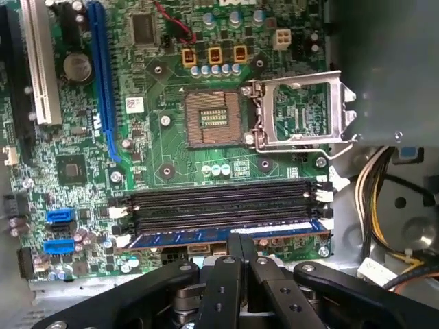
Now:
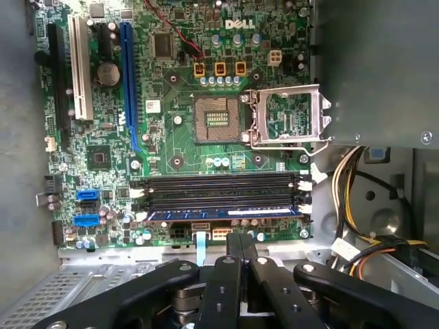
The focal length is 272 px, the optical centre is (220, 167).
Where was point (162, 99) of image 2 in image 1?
[145, 95]
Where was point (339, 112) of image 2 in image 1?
[368, 105]
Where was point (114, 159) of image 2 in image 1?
[90, 171]
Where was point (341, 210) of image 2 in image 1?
[368, 221]
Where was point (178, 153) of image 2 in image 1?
[168, 160]
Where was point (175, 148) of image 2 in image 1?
[164, 155]
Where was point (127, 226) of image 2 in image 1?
[110, 251]
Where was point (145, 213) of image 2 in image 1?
[129, 236]
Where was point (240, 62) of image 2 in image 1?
[239, 45]
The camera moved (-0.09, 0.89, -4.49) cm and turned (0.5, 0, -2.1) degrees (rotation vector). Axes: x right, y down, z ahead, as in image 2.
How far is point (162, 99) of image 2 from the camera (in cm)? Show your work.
Same point in image 1: (145, 95)
Lens distortion: small
With the camera's turn undone = (145, 95) rotated by (-0.5, 0, 2.1) degrees = (148, 95)
Parallax in x = 148 − 162 = -14 px
Pixels from centre = 148 − 220 = -72 px
Depth = (focal length × move right − pixels from centre × move ahead) ÷ parallax = (272 × (-0.09) − (-72) × (-4.49)) ÷ (-14) = (-24.48 − 323.28) ÷ (-14) = -347.76 ÷ (-14) = 24.8 cm
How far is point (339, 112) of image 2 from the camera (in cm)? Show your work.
Same point in image 1: (368, 105)
Lens distortion: small
With the camera's turn undone = (368, 105) rotated by (-0.5, 0, 2.1) degrees = (370, 113)
Parallax in x = 370 − 339 = 31 px
Pixels from centre = 370 − 220 = 150 px
Depth = (focal length × move right − pixels from centre × move ahead) ÷ parallax = (272 × (-0.09) − 150 × (-4.49)) ÷ 31 = (-24.48 − (-673.5)) ÷ 31 = 649.02 ÷ 31 = 20.9 cm
